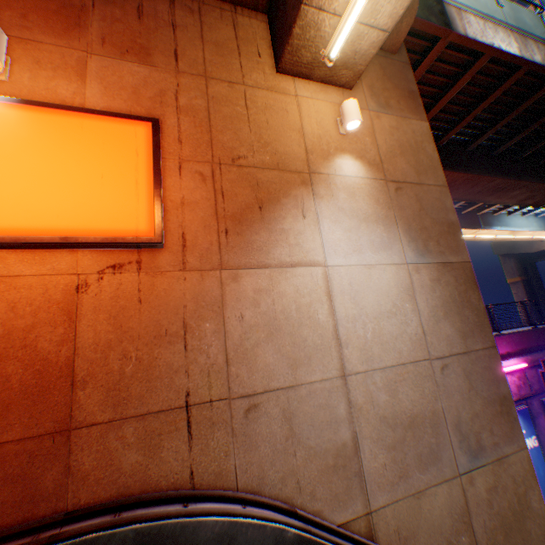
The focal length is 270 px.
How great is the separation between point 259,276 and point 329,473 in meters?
2.46

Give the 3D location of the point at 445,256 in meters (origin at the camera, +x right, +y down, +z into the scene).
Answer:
(3.03, -0.28, 4.76)

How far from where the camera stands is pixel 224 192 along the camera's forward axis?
368 centimetres

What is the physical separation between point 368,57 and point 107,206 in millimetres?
4683

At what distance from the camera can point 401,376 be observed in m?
3.83

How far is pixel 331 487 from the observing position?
3133 millimetres

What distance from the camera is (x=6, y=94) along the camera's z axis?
3111 mm

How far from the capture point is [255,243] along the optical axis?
3.64m

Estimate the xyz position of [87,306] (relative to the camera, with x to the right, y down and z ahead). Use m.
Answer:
(-1.92, 0.36, 2.82)

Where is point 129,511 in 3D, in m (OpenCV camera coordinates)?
(-1.23, 2.04, 2.33)

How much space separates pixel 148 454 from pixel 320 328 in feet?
7.63

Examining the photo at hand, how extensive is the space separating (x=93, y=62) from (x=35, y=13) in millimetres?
896

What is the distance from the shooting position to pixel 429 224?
4.84 meters

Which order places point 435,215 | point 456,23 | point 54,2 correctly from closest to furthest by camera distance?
point 54,2 → point 435,215 → point 456,23

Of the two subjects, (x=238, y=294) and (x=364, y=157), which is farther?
(x=364, y=157)

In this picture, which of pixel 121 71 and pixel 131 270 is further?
pixel 121 71

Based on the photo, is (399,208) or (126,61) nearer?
(126,61)

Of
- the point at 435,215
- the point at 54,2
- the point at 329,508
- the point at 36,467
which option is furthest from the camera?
the point at 435,215

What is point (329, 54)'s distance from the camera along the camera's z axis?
4.36 meters

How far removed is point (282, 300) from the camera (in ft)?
11.6

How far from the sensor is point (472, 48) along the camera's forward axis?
305 inches

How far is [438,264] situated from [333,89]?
3.64 m

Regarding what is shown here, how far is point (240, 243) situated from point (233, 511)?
2730 mm
